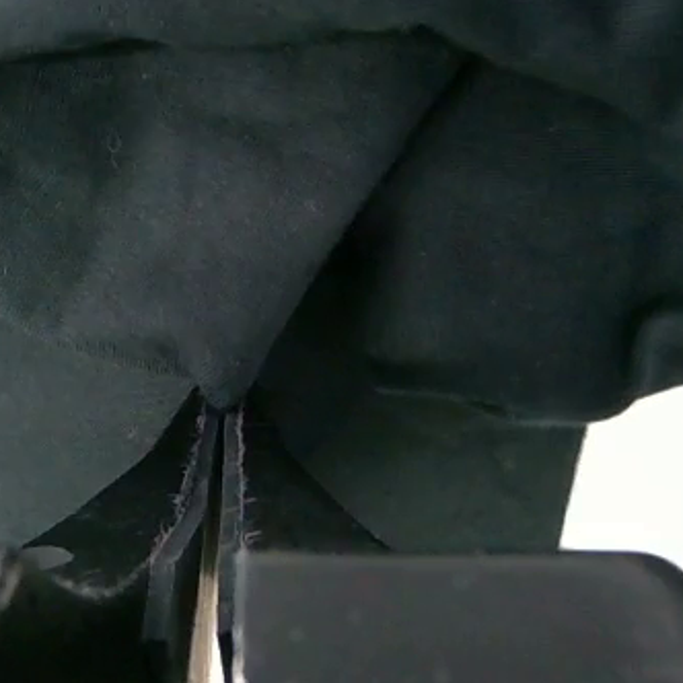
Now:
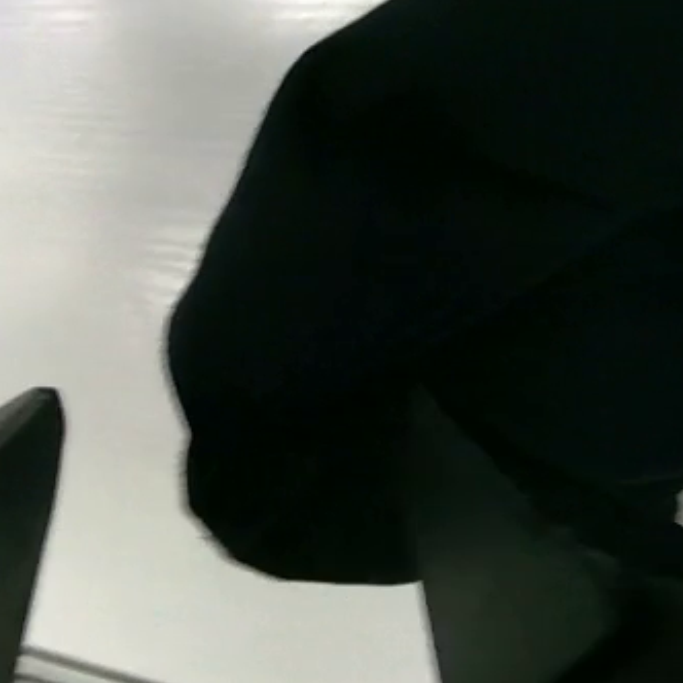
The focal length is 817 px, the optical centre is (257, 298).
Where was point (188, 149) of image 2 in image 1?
hidden
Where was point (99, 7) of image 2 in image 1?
hidden
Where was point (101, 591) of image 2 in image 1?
out of view
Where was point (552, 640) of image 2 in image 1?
on the gripper
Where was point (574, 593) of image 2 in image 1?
on the gripper
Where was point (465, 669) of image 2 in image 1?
on the gripper
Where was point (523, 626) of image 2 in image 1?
on the gripper
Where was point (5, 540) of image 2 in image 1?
on the gripper
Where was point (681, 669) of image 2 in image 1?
on the gripper
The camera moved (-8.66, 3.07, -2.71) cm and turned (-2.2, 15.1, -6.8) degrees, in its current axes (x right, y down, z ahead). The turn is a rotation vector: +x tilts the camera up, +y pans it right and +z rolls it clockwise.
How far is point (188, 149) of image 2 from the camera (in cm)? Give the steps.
Same point in image 1: hidden, so can't triangulate
Depth by eye ≈ 24.8 cm
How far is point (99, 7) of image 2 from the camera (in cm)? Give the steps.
Same point in image 1: hidden, so can't triangulate
Depth by eye ≈ 24.4 cm
